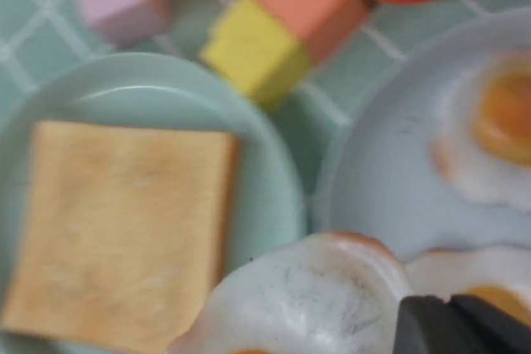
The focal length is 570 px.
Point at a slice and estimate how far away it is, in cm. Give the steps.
Position in the image: (118, 275)
Edges: (101, 346), (141, 128)
Span in the image = √((141 - 101)² + (346 - 128)²) = 222 px
Real span ≈ 11.2 cm
Depth = focal length · real span / span in the image = 570 · 11.2 / 222 = 28.8 cm
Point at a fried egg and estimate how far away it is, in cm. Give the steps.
Position in the image: (518, 146)
Edges: (518, 51), (518, 209)
Span in the image = 209 - 51 = 158 px
Real span ≈ 7.0 cm
Depth = focal length · real span / span in the image = 570 · 7.0 / 158 = 25.3 cm
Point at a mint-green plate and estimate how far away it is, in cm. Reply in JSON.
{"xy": [137, 89], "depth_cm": 31.8}
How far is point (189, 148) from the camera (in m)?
0.287
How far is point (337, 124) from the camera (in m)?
0.284
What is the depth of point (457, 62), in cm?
26.2
